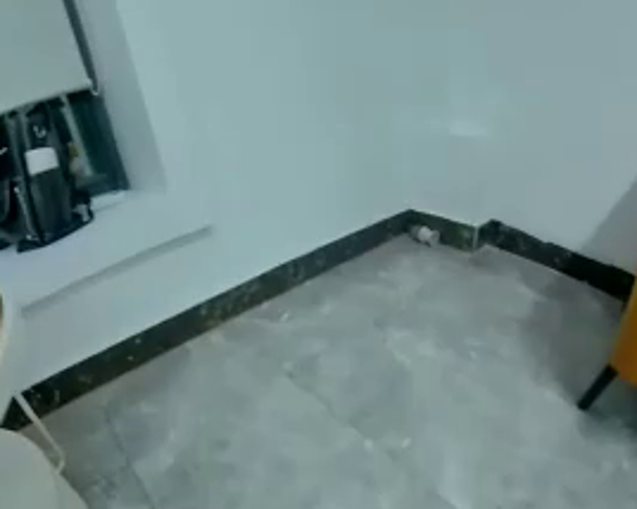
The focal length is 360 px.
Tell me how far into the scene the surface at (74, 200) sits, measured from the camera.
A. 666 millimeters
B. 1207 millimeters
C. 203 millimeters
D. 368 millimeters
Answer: A
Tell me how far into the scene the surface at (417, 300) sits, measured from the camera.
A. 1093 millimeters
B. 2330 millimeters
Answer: A
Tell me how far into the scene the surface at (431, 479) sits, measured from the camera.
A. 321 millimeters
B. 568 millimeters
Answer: B
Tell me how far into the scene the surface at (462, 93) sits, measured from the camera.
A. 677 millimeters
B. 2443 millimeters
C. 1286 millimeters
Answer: C
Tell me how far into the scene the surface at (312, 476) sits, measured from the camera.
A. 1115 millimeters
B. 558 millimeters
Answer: B
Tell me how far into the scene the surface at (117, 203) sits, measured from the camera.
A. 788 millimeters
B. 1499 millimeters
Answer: A
